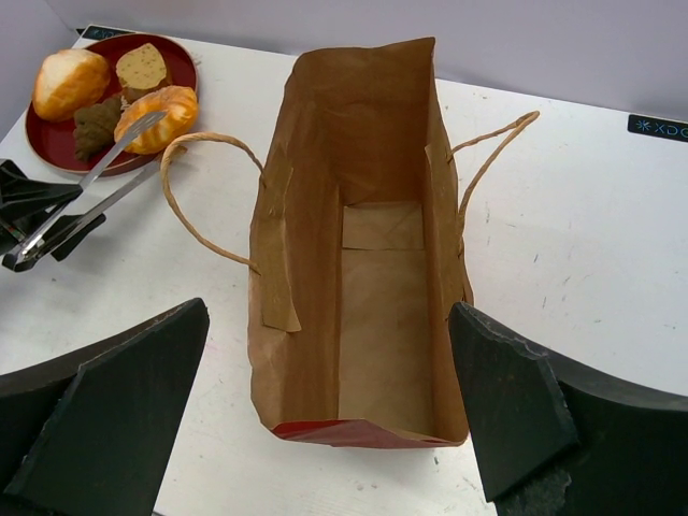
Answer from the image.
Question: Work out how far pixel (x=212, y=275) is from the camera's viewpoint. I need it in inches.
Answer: about 22.9 in

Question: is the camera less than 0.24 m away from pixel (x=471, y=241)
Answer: no

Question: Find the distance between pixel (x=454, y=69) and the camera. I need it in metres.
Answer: about 0.656 m

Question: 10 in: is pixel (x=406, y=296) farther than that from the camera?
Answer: yes

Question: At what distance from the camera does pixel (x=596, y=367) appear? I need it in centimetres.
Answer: about 48.6 cm

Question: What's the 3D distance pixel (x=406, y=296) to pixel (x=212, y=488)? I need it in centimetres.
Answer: about 32.3 cm

